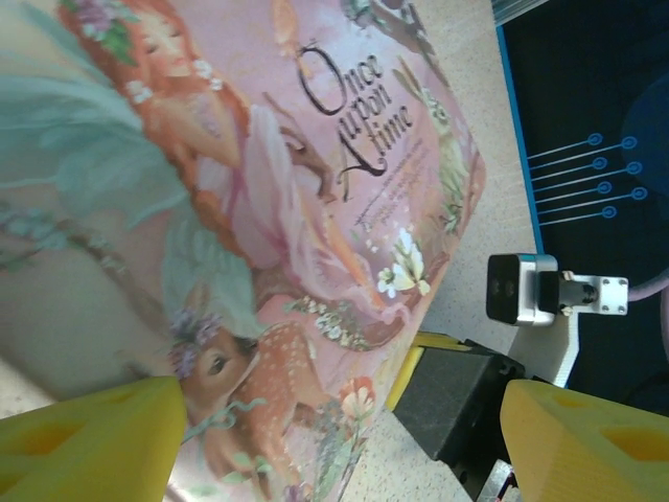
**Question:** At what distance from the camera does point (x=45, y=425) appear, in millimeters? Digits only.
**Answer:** 70

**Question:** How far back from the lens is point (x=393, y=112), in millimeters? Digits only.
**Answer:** 193

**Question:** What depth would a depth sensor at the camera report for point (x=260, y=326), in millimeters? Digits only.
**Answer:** 122

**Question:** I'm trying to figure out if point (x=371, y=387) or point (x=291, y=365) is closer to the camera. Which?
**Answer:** point (x=291, y=365)

